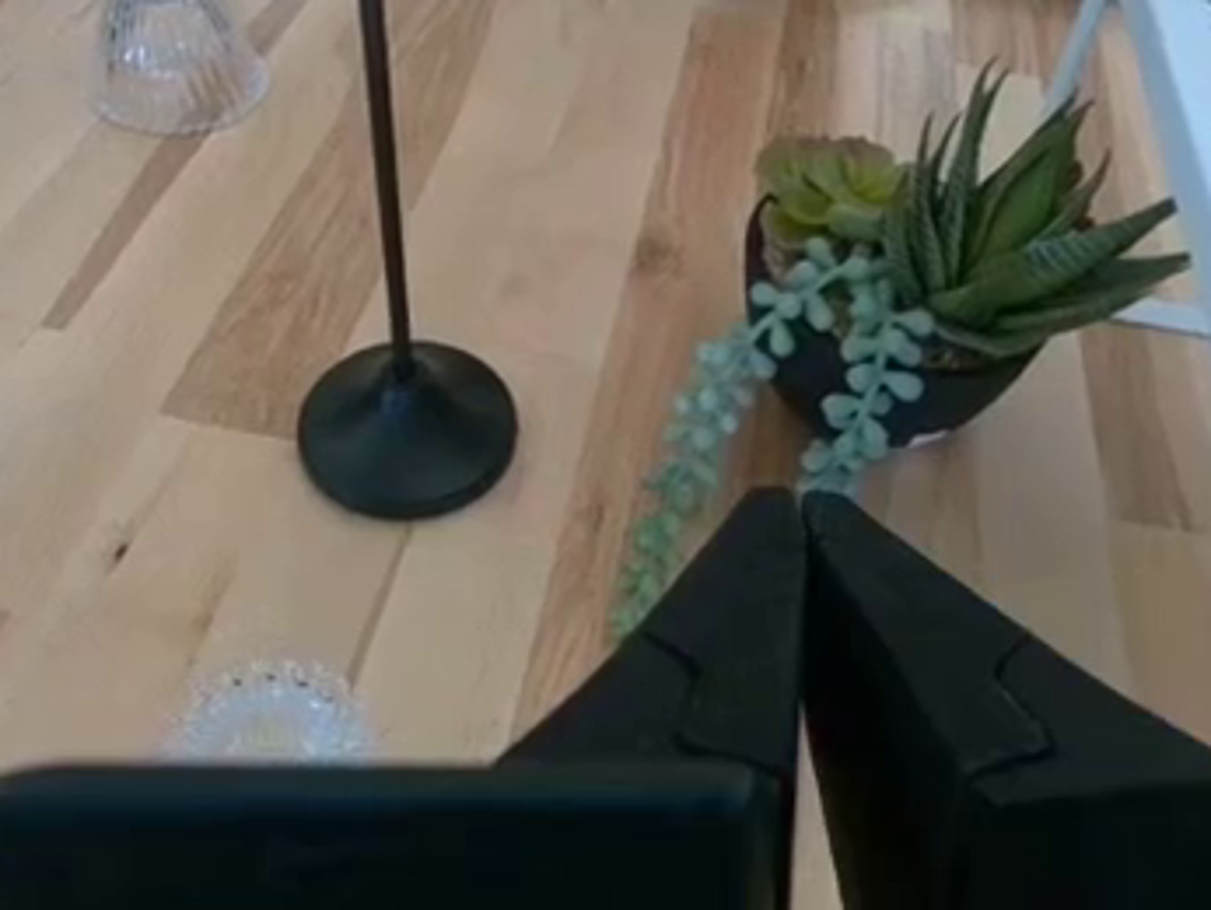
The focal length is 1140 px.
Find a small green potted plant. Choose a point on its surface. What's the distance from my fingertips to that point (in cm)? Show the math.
Where the fingertips would meet: at (802, 539), depth ≈ 10.9 cm
Small green potted plant: at (925, 264), depth ≈ 32.5 cm
Forward = object depth - fingertip depth = 32.5 - 10.9 = 21.6 cm
Right of the fingertips ≈ 5.6 cm
Down from the fingertips ≈ -4.1 cm
Distance = sqrt(forward^2 + right^2 + down^2) = sqrt(21.6^2 + 5.6^2 + (-4.1)^2) = 22.7 cm
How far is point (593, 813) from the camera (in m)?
0.035
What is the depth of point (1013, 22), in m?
0.592
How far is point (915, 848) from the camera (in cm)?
6.7
